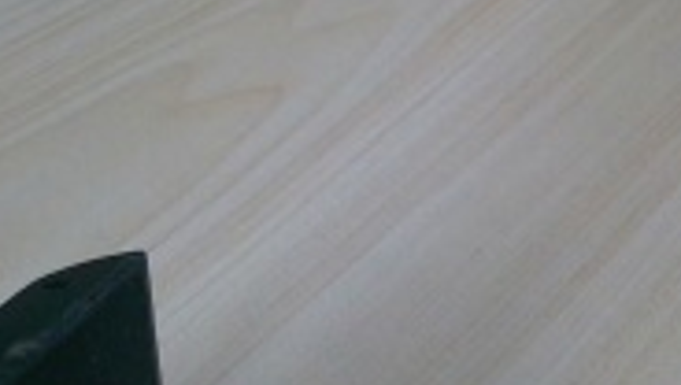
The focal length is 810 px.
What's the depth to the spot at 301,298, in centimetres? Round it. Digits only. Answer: 16
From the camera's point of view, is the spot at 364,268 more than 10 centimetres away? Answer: yes
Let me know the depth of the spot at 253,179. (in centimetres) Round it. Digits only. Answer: 18
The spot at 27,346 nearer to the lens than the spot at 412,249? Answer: yes
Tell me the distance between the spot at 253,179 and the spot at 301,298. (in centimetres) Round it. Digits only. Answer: 3
